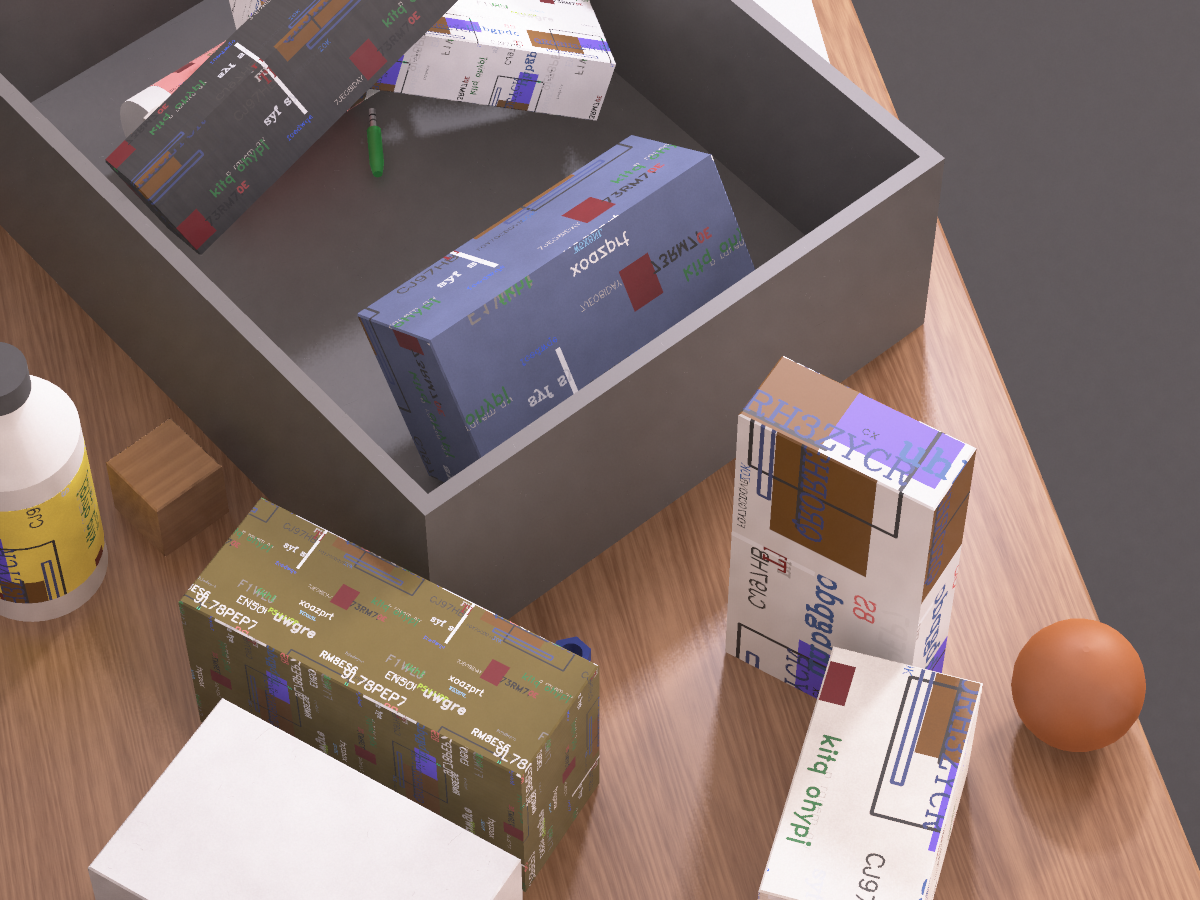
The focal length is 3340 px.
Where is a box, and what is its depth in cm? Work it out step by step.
Pixel: (554, 297)
Edges: (396, 401), (723, 187)
Size in pixels = sqrt((723 - 396)^2 + (401 - 187)^2) = 391 px
Actual size: about 17.8 cm
Depth = focal length * actual size / size in pixels = 3340 * 17.8 / 391 = 152.1 cm
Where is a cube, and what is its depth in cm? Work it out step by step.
Pixel: (167, 487)
Edges: (136, 442), (200, 531)
Size in pixels = sqrt((200 - 136)^2 + (531 - 442)^2) = 110 px
Actual size: about 5.0 cm
Depth = focal length * actual size / size in pixels = 3340 * 5.0 / 110 = 151.8 cm
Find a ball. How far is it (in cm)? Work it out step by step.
Pixel: (1078, 685)
Edges: (1031, 637), (1126, 732)
Size in pixels = sqrt((1126 - 1031)^2 + (732 - 637)^2) = 134 px
Actual size: about 5.7 cm
Depth = focal length * actual size / size in pixels = 3340 * 5.7 / 134 = 142.1 cm
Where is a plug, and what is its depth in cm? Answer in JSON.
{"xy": [375, 145], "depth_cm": 164.9}
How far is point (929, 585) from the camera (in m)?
1.369
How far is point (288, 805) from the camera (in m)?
1.338
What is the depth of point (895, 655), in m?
1.410
